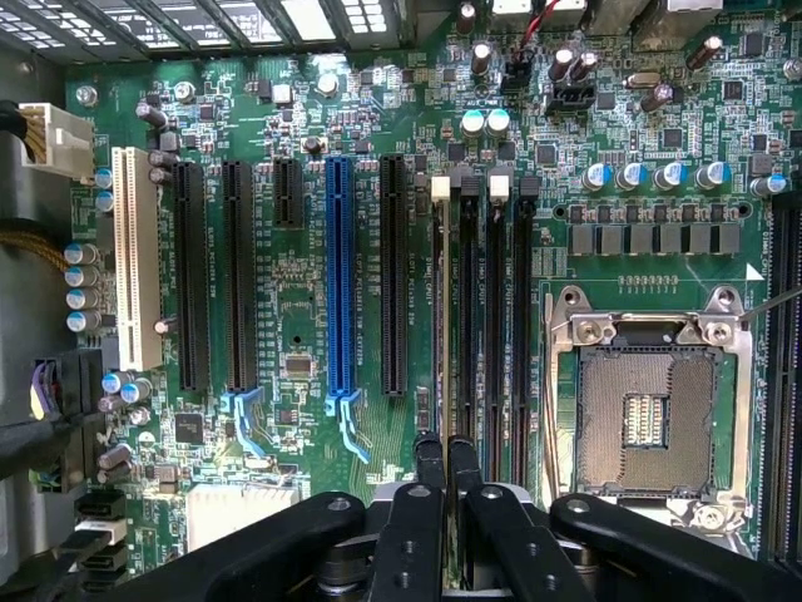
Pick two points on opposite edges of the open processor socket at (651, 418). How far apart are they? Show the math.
Real size ≈ 7.6 cm
Opposite edges: (544, 418), (749, 418)
Size in the image = 749 − 544 = 205 px
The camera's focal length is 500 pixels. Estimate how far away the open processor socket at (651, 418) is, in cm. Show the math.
Depth = focal length × real size / size in the image = 500 × 7.6 / 205 = 18.5 cm
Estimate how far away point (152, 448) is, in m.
0.21
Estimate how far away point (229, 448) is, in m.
0.20
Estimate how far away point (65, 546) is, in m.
0.19
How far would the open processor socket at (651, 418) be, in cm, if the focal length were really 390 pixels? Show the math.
Depth = focal length × real size / size in the image = 390 × 7.6 / 205 = 14.5 cm
